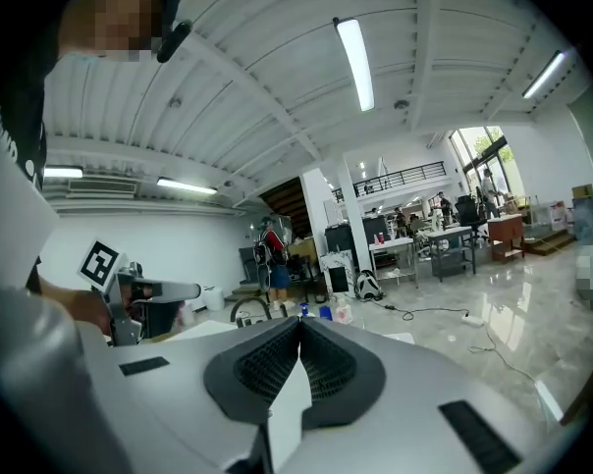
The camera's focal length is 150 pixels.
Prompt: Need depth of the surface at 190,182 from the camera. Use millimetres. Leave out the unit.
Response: 2561

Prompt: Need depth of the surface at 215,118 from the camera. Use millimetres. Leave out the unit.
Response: 1478

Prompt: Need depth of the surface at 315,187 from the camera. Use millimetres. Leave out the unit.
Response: 3671

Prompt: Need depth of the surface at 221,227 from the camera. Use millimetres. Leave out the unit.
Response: 4178

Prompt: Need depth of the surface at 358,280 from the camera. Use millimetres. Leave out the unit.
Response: 2174

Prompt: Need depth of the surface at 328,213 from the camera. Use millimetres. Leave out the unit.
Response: 4021

